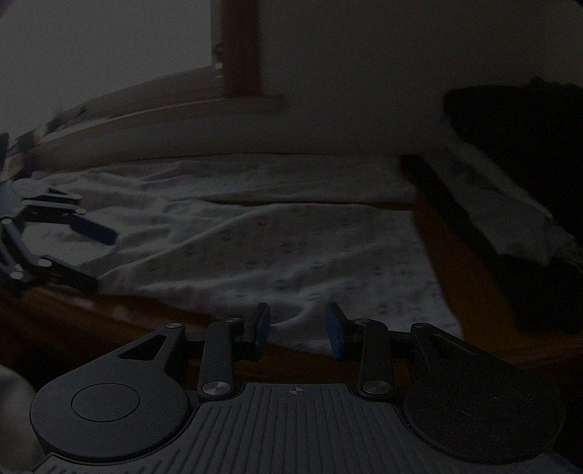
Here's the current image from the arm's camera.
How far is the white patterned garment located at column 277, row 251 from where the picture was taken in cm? 21.9 centimeters
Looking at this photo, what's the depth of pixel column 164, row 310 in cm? 18.1 centimeters
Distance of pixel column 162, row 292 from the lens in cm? 17.9 centimeters
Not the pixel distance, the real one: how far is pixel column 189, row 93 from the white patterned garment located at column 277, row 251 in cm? 52.3 centimeters
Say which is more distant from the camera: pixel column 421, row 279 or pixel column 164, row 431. Pixel column 421, row 279
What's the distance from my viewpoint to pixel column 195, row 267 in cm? 19.9 centimeters
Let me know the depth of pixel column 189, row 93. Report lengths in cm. 52.5 centimeters
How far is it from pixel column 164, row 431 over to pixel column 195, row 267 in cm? 16.6 centimeters
